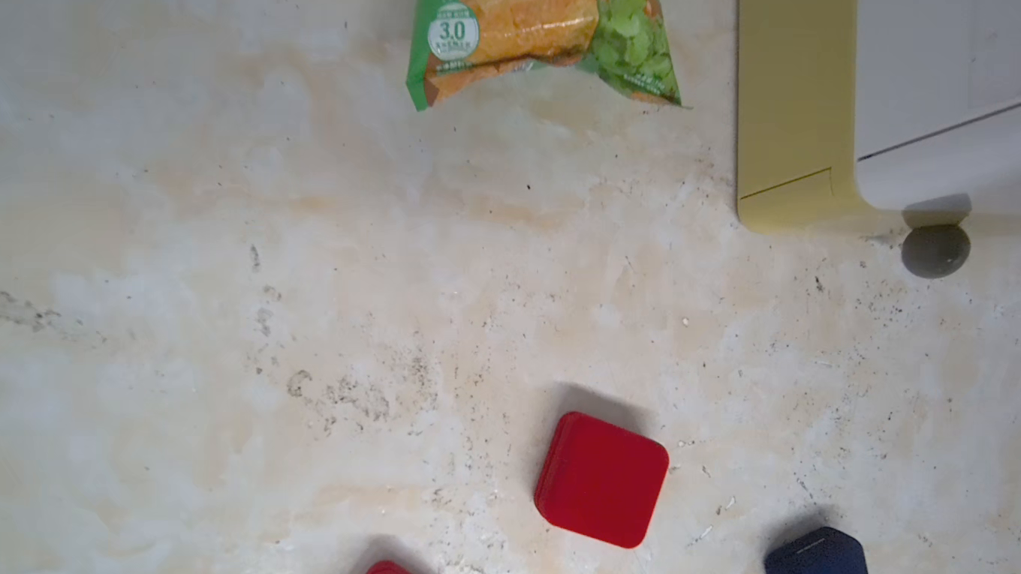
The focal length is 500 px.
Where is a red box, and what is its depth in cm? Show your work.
Pixel: (603, 476)
Endpoints: (545, 462), (657, 499)
Apparent size = √((657 - 545)² + (499 - 462)²) = 118 px
True size ≈ 6.1 cm
Distance from the camera = focal length × true size / apparent size = 500 × 6.1 / 118 = 25.8 cm
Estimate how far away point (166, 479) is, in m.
0.22
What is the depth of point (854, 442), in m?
0.31
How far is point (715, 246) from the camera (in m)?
0.28
